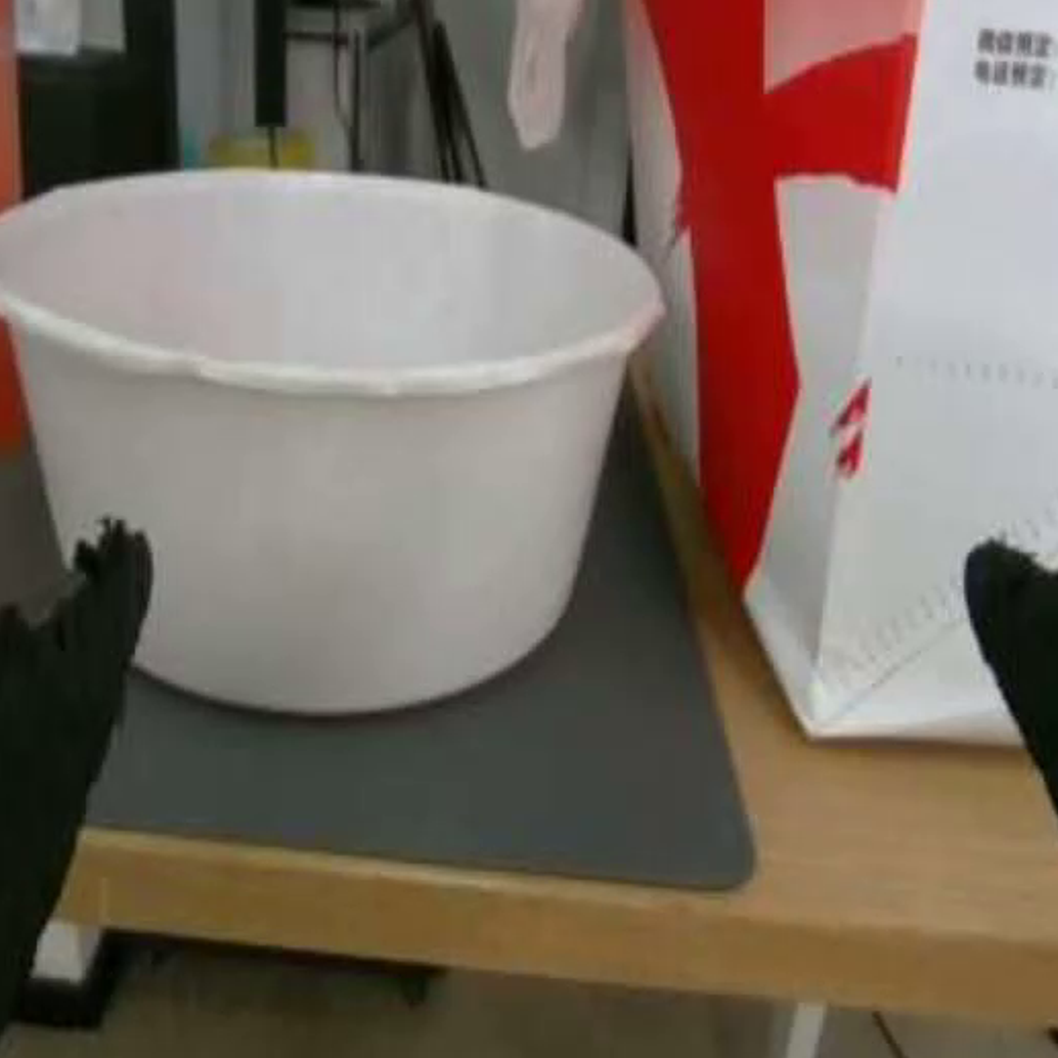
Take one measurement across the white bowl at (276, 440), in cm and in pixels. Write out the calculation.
Physical span: about 17.5 cm
Opposite edges: (33, 428), (601, 458)
Apparent span = sqrt((601 - 33)^2 + (458 - 428)^2) = 569 px
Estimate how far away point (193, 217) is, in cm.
42.2
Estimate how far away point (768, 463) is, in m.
0.337
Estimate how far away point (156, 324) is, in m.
0.416
